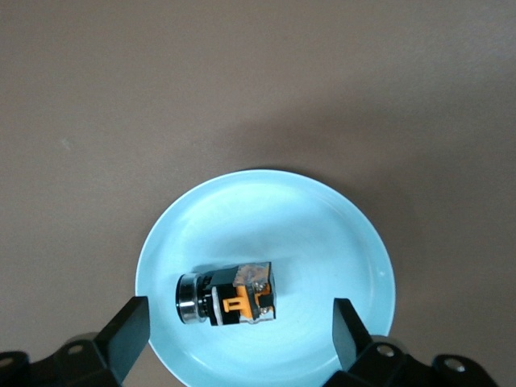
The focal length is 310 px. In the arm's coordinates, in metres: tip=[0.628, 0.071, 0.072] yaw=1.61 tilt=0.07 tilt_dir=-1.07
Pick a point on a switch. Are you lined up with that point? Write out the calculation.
Switch: pixel (227, 296)
Going straight down, the gripper lands at: (249, 284)
Offset right in the picture ≈ -0.014 m
Offset up in the picture ≈ -0.008 m
Picture right, in the arm's axes = (cos(yaw), sin(yaw)) = (cos(1.61), sin(1.61)) = (-0.039, 0.999)
Picture up, in the arm's axes = (-sin(yaw), cos(yaw)) = (-0.999, -0.039)
Move = offset right · picture right + offset up · picture up = -0.014 · (-0.039, 0.999) + (-0.008) · (-0.999, -0.039) = (0.009, -0.014) m
New position = tip + move = (0.628, 0.071) + (0.009, -0.014) = (0.637, 0.057) m
Distance to move = √(0.009² + (-0.014)²) = 0.017 m
Lined up (within 0.02 m)? 0.017 < 0.02, so yes
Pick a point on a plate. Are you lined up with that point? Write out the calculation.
Plate: pixel (322, 226)
Going straight down, the gripper lands at: (249, 284)
Offset right in the picture ≈ 0.051 m
Offset up in the picture ≈ 0.032 m
Picture right, in the arm's axes = (cos(yaw), sin(yaw)) = (cos(1.61), sin(1.61)) = (-0.039, 0.999)
Picture up, in the arm's axes = (-sin(yaw), cos(yaw)) = (-0.999, -0.039)
Move = offset right · picture right + offset up · picture up = 0.051 · (-0.039, 0.999) + 0.032 · (-0.999, -0.039) = (-0.034, 0.050) m
New position = tip + move = (0.628, 0.071) + (-0.034, 0.050) = (0.594, 0.121) m
Distance to move = √((-0.034)² + 0.050²) = 0.060 m
Lined up (within 0.02 m)? 0.060 ≥ 0.02, so no
